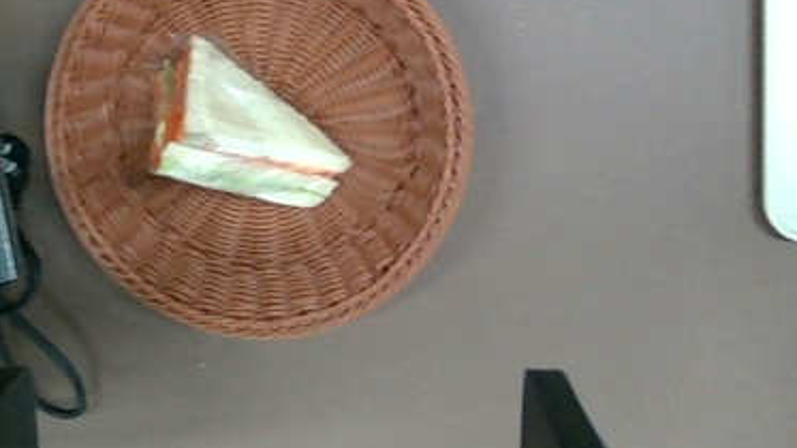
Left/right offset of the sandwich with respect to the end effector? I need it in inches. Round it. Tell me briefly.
Approximately 2 inches to the left.
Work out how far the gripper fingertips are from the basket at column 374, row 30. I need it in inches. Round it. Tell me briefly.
Roughly 17 inches.
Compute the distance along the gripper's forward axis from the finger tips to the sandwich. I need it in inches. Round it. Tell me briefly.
The sandwich: 14 inches.
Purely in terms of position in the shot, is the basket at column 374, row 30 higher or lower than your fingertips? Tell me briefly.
In the shot, the basket at column 374, row 30 appears higher than the fingertips.
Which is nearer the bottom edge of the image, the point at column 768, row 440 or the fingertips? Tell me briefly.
The point at column 768, row 440 is closer to the bottom edge than the fingertips.
